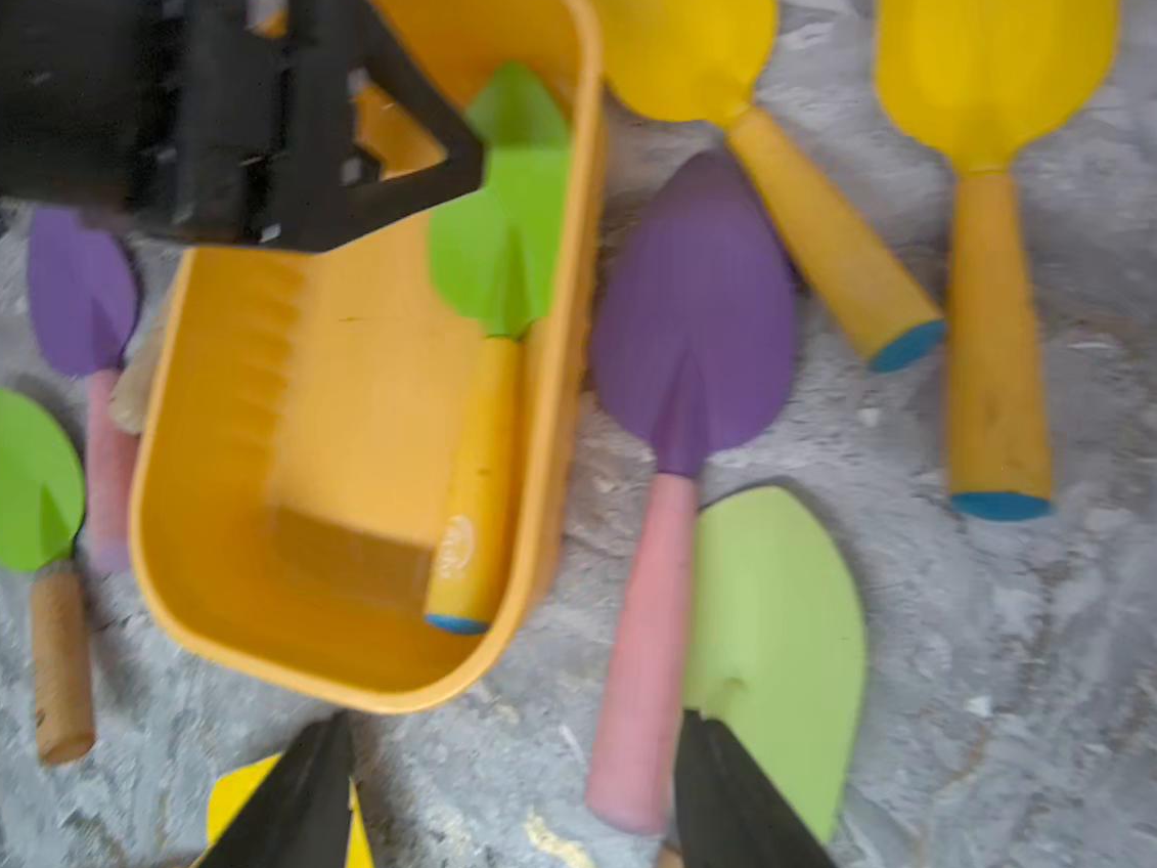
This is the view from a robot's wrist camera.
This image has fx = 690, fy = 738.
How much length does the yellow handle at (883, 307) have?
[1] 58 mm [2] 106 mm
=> 2
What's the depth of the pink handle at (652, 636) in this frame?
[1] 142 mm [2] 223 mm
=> 2
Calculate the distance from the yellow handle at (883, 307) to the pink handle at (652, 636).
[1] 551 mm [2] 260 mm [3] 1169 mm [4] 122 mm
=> 4
